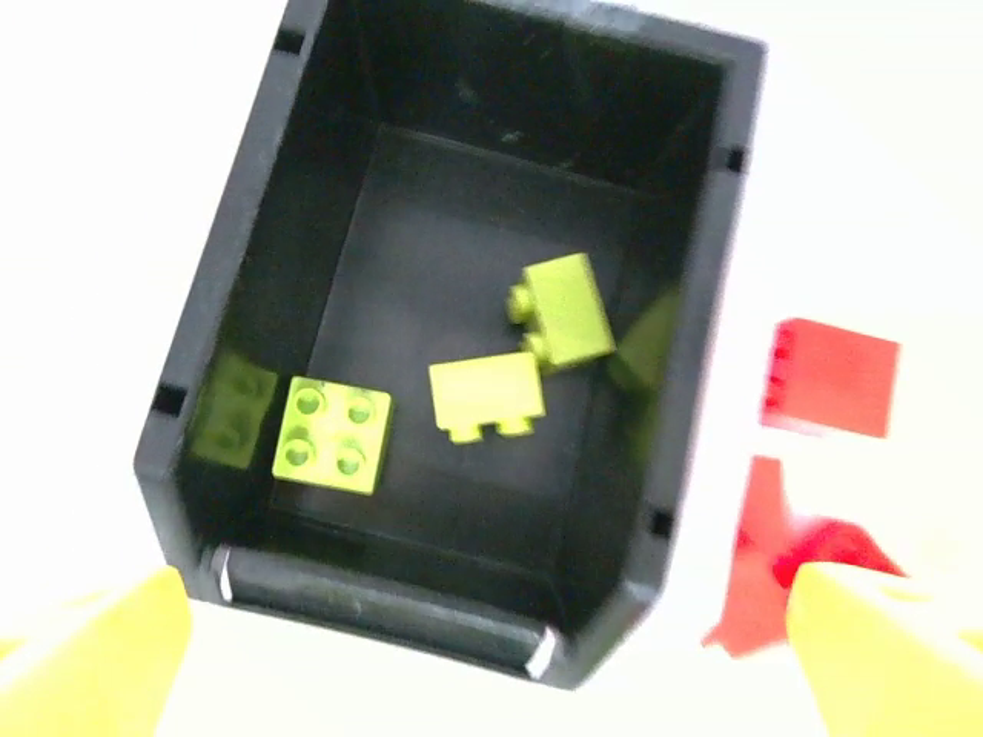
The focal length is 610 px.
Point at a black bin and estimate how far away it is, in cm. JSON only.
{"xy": [438, 146], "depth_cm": 22.2}
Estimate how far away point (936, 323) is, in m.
0.224
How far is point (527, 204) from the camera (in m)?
0.221
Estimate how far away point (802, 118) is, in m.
0.235
